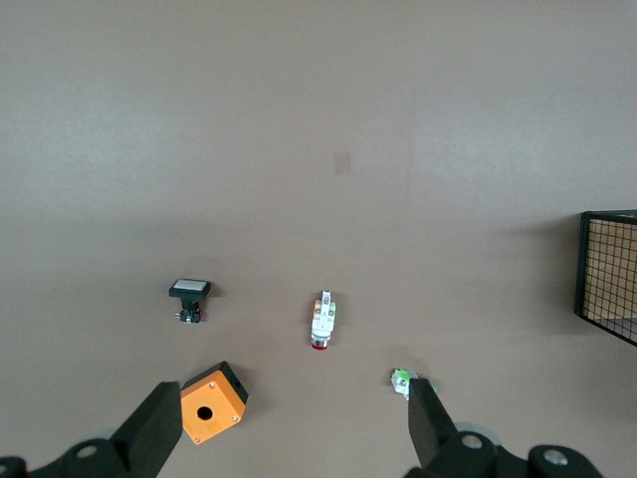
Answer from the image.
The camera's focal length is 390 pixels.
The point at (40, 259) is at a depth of 0.56 m.
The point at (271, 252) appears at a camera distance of 0.56 m.
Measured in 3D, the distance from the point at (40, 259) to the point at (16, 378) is 0.20 m.
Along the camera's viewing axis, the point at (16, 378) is 0.59 m out.
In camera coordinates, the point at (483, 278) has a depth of 0.57 m.
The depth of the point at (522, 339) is 0.59 m.
